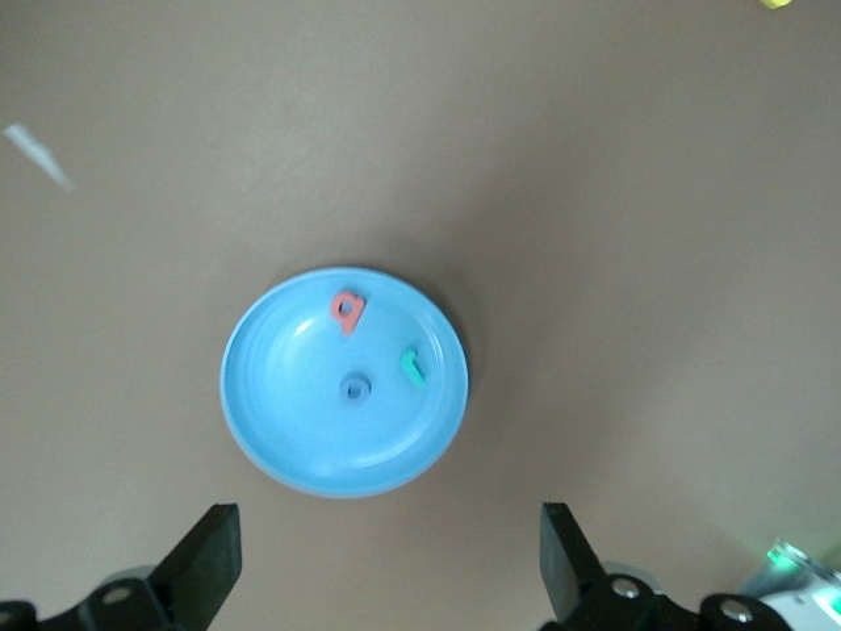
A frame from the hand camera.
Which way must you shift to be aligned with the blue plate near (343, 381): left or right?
left

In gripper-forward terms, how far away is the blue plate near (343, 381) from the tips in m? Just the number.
0.262

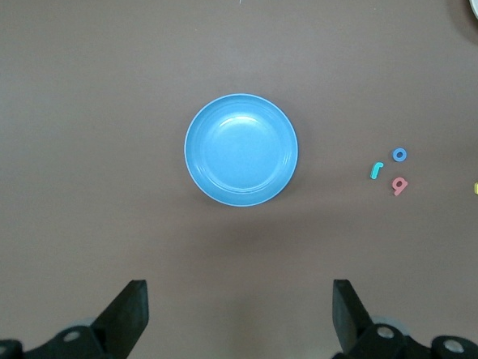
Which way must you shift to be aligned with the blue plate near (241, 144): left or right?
left

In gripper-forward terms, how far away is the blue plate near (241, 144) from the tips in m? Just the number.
0.408

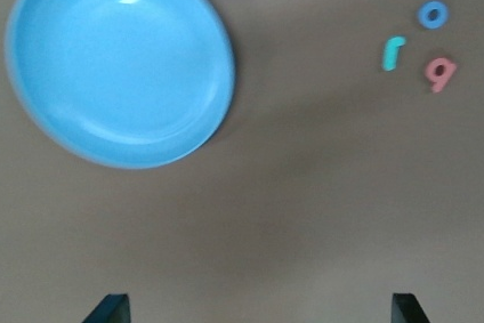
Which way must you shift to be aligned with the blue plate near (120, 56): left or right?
left

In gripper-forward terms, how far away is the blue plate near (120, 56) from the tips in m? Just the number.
0.260

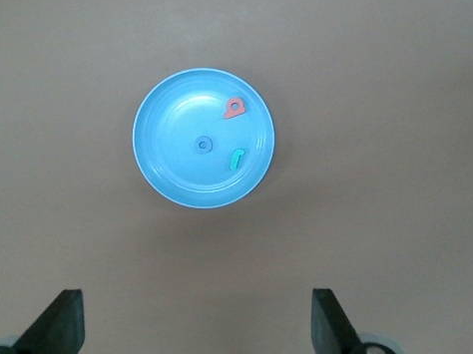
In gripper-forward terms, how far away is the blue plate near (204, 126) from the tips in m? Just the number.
0.399

